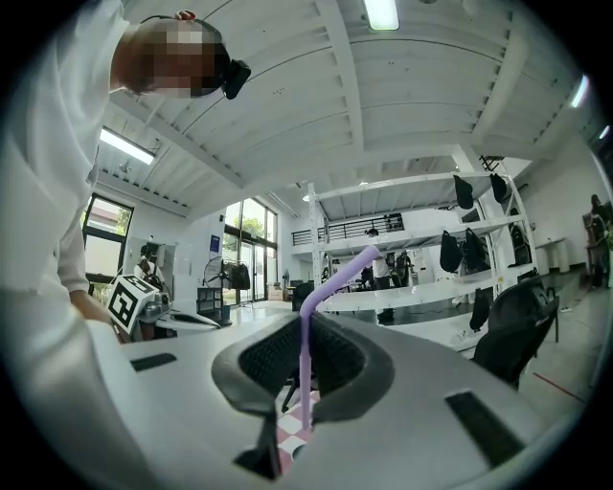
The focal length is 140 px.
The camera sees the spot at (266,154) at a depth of 1.769m.
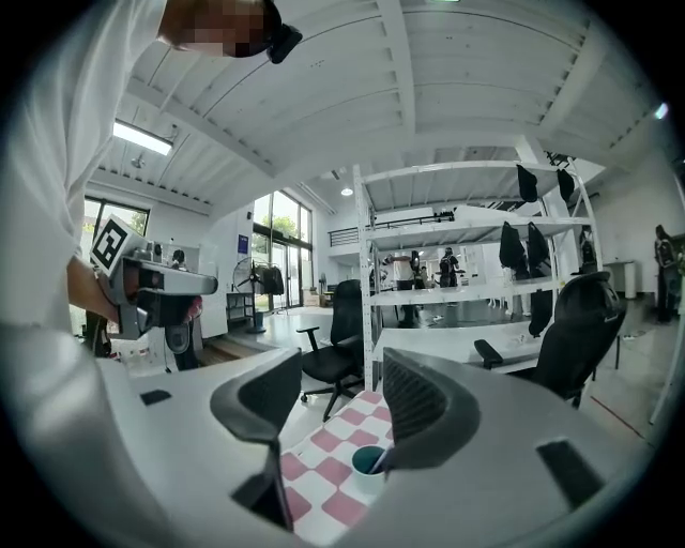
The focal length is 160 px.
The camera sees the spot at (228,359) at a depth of 1.844m.
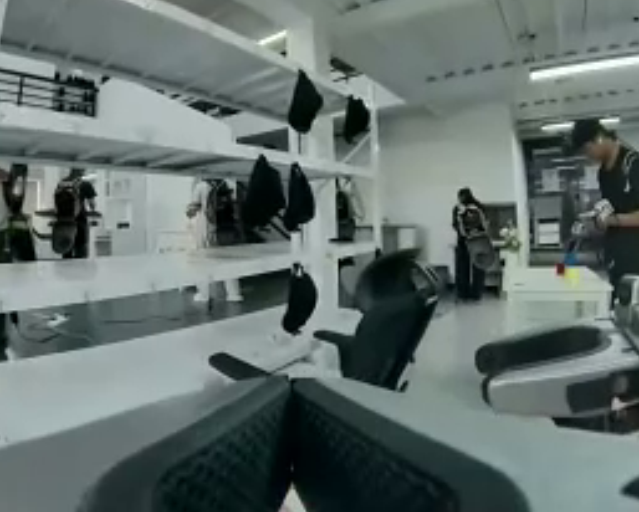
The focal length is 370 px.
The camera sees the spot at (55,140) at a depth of 0.860m.
